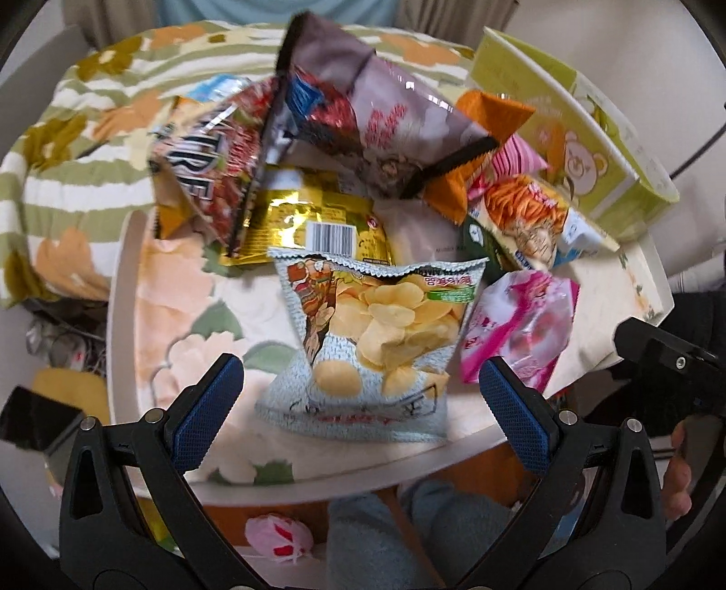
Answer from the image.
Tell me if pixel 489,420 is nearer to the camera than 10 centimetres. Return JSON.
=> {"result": false}
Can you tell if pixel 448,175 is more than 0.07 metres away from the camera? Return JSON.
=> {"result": true}
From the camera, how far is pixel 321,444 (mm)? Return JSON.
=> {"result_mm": 143}
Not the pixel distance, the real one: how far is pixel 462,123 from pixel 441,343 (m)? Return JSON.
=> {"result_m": 0.11}
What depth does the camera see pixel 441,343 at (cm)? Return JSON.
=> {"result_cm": 12}
